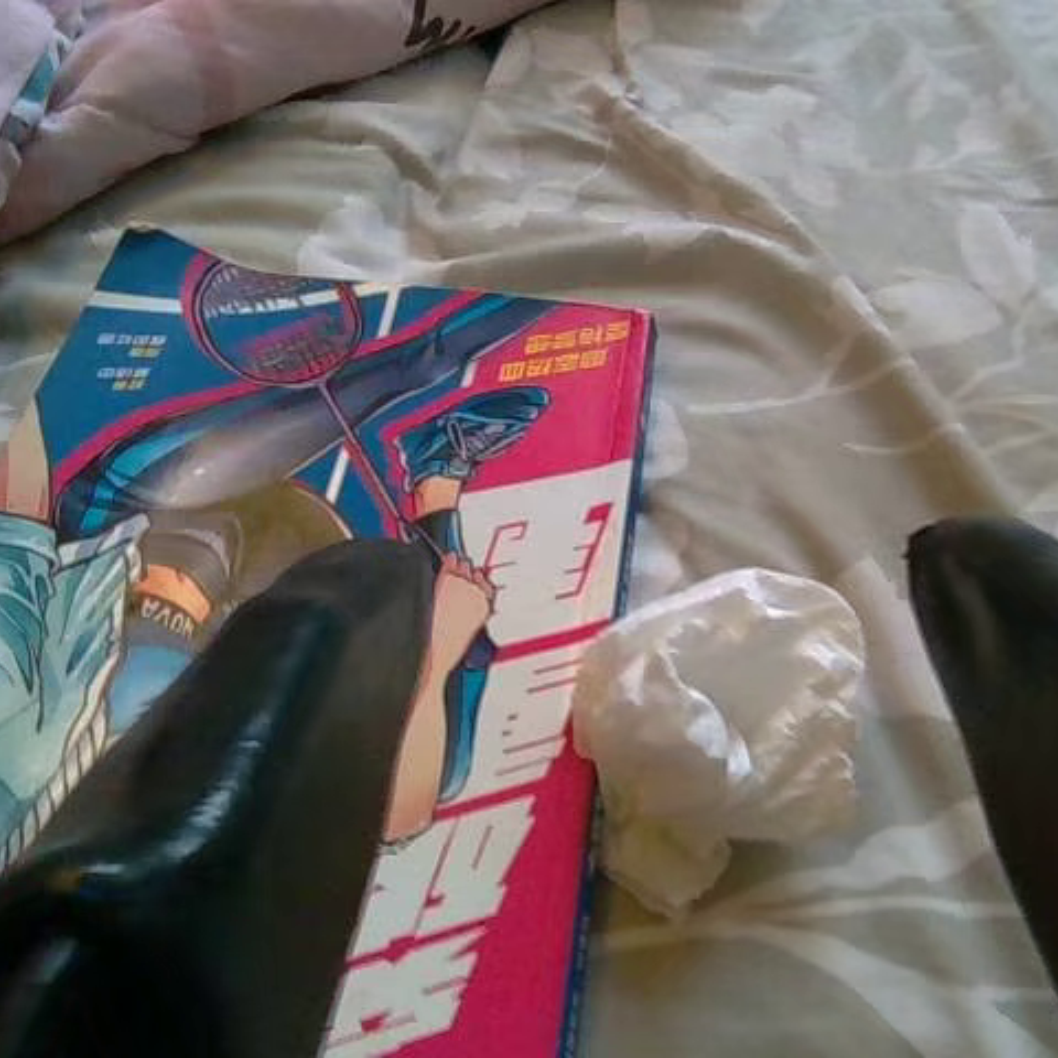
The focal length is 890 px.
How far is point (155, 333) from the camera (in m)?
0.230
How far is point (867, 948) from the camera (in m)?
0.177
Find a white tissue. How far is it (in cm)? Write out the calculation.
Position in the image: (715, 695)
Endpoints: (597, 766), (851, 711)
Span in the image = sqrt((851 - 597)^2 + (766 - 711)^2) = 260 px
Actual span: about 5.0 cm
Depth = focal length * actual span / span in the image = 890 * 5.0 / 260 = 17.1 cm
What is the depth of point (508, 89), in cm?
31.8
